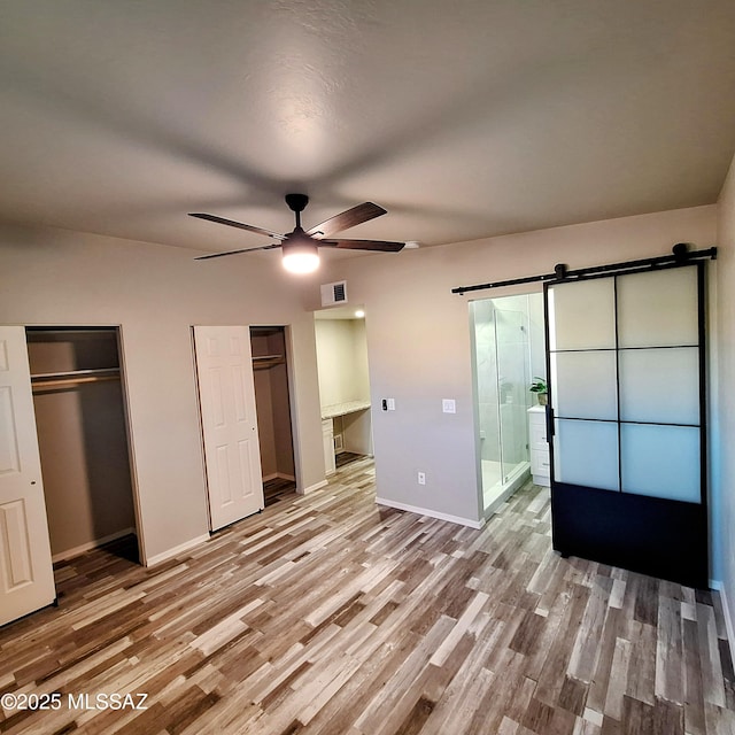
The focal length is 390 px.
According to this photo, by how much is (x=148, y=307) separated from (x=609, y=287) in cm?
377

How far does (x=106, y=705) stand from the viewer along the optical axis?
2039 mm

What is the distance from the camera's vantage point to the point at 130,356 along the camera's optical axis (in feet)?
10.7

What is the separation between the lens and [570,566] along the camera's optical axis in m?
3.03

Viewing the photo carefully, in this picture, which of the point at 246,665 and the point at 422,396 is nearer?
the point at 246,665

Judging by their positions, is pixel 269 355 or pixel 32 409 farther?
pixel 269 355

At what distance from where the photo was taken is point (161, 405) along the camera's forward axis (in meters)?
3.48

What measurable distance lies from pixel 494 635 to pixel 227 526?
9.05ft

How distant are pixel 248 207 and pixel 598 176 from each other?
2055 mm

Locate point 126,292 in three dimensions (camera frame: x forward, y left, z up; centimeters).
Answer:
(325, 201, 63)

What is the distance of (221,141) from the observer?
5.43ft

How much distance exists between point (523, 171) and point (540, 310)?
127 inches

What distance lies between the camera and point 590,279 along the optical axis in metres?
3.01

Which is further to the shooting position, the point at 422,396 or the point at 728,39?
the point at 422,396

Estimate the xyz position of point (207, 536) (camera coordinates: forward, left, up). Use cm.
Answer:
(379, 156, -165)

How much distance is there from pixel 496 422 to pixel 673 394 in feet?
6.17

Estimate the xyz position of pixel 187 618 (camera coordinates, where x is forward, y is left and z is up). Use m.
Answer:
(2.68, 1.24, -1.73)

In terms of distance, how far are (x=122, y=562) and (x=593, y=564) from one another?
157 inches

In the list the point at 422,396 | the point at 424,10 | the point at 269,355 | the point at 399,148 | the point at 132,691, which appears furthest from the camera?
the point at 269,355

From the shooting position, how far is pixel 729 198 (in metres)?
2.03

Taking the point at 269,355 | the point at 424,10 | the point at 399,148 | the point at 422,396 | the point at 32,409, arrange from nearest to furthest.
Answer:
1. the point at 424,10
2. the point at 399,148
3. the point at 32,409
4. the point at 422,396
5. the point at 269,355

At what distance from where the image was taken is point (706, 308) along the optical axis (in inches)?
104

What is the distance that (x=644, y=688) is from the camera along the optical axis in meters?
1.96
